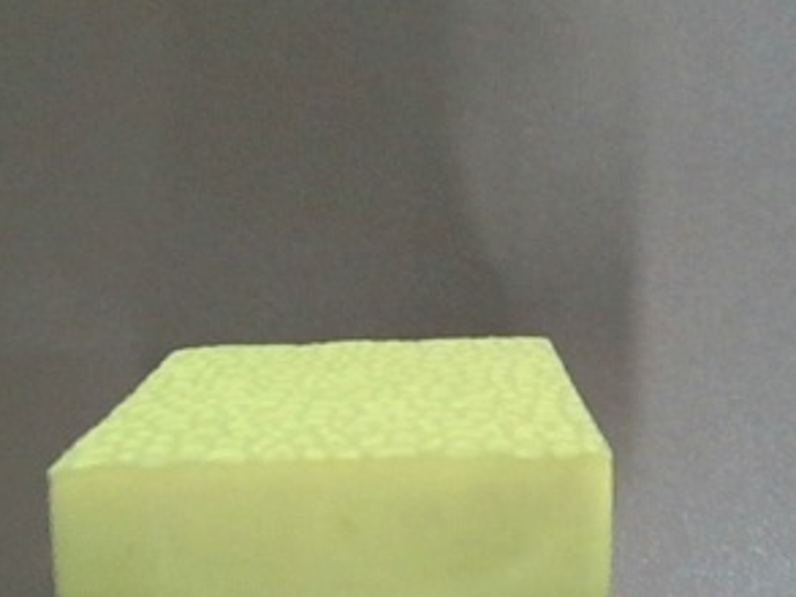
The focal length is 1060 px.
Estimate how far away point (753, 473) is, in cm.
18.8
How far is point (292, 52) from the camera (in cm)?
20.2
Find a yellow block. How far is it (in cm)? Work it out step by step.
Pixel: (335, 552)
Opposite edges: (58, 588), (607, 588)
Apparent size = 607 - 58 = 549 px
True size ≈ 5.6 cm
Depth = focal length * true size / apparent size = 1060 * 5.6 / 549 = 10.8 cm
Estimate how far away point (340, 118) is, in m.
0.20
